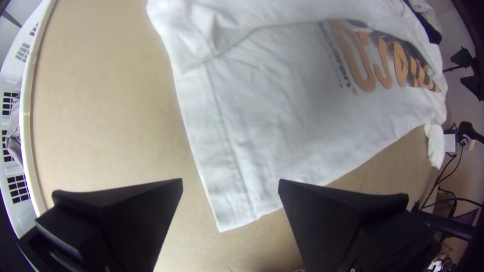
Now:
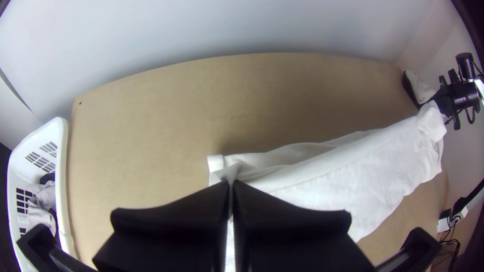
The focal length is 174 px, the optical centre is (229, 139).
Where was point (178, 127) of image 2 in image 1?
out of view
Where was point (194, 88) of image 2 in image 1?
out of view
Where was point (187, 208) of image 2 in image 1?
on the gripper
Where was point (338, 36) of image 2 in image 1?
out of view
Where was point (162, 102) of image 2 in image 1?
out of view
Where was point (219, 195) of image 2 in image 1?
on the gripper
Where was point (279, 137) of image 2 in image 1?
out of view
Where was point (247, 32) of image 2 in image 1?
out of view
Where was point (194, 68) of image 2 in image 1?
out of view
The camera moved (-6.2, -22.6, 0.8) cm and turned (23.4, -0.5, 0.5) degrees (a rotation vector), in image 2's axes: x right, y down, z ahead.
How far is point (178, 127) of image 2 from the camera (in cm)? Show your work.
Match in image 1: out of view, so can't triangulate
Depth ≈ 24.5 cm
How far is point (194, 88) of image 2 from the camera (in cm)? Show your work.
Match in image 1: out of view, so can't triangulate
Depth ≈ 27.6 cm
